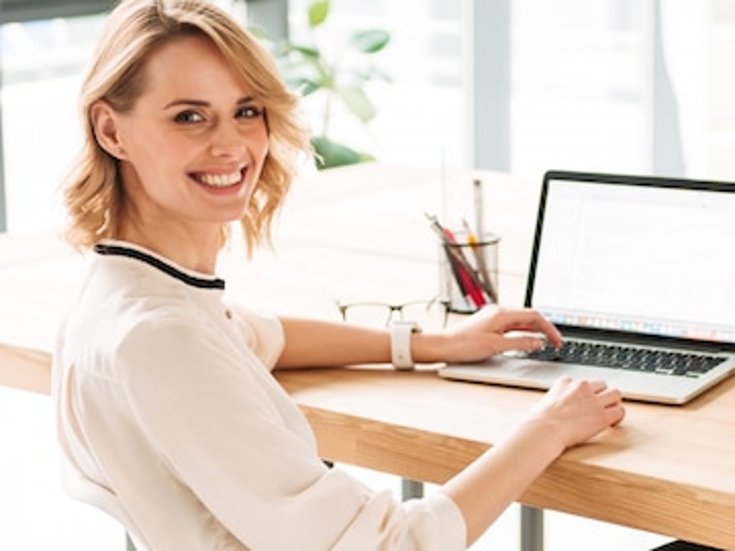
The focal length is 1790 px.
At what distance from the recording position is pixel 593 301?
2.29 meters

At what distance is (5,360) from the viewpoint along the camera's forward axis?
7.79 feet

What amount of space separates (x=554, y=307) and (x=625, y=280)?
0.34 ft

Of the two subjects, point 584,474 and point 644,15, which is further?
point 644,15

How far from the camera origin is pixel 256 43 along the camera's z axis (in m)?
1.93

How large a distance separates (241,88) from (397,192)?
150 cm

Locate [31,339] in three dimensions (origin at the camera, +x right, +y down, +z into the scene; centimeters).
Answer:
(-44, 8, 239)

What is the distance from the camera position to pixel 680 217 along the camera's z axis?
225 cm

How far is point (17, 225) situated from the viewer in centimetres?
502

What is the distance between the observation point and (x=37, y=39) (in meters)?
4.83

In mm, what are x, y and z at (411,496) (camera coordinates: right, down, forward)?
(83, 417, 3390)

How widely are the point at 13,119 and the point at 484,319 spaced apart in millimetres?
3001

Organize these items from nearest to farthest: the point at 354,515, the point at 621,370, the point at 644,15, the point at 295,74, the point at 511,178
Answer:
the point at 354,515, the point at 621,370, the point at 511,178, the point at 295,74, the point at 644,15

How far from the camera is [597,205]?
7.58 ft

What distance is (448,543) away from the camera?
175 centimetres

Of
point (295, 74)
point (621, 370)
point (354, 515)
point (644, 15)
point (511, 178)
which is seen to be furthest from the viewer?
point (644, 15)

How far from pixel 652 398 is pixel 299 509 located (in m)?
0.54

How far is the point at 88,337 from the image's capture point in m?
1.78

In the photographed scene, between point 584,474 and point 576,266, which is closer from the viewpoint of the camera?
point 584,474

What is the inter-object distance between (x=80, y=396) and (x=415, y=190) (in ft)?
5.60

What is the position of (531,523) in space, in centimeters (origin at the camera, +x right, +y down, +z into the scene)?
(30, 46, 331)

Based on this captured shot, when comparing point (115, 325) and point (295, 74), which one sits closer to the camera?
point (115, 325)

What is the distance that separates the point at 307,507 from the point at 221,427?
4.3 inches
